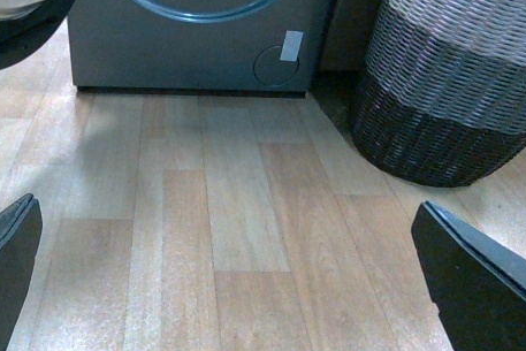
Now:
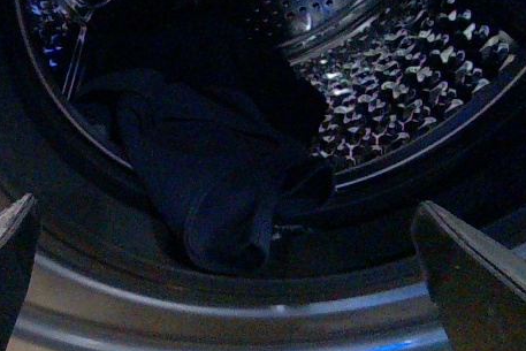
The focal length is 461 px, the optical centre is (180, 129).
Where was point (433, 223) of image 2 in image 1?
on the gripper
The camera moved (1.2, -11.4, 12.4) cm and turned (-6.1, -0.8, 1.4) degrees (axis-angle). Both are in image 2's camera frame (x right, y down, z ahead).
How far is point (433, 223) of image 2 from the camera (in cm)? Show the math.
Same point in image 1: it moves with the camera, so can't triangulate
Depth by eye ~ 9.3 cm
